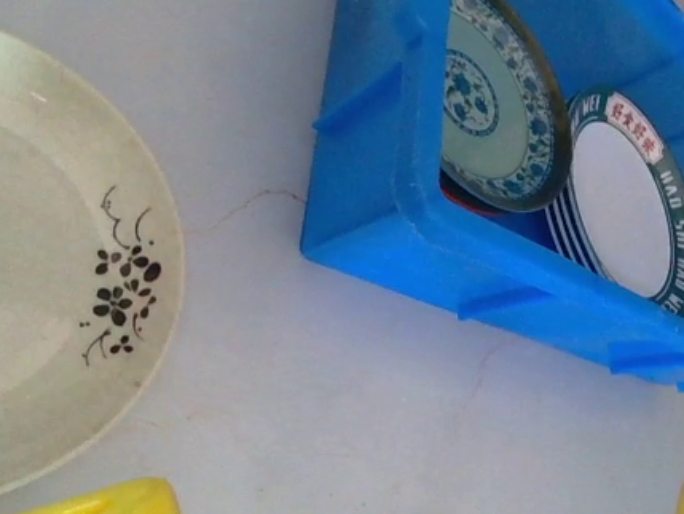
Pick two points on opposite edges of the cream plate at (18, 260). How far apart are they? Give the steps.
Actual span: about 13.8 cm
Edge pixels: (45, 55), (45, 471)
Span in pixels = 471 - 55 = 416 px
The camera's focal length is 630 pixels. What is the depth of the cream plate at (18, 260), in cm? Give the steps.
Depth = focal length * actual span / span in pixels = 630 * 13.8 / 416 = 20.9 cm
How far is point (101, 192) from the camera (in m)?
0.227
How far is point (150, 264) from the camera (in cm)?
22.9
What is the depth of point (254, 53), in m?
0.295
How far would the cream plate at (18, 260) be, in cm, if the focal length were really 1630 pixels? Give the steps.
Depth = focal length * actual span / span in pixels = 1630 * 13.8 / 416 = 54.1 cm
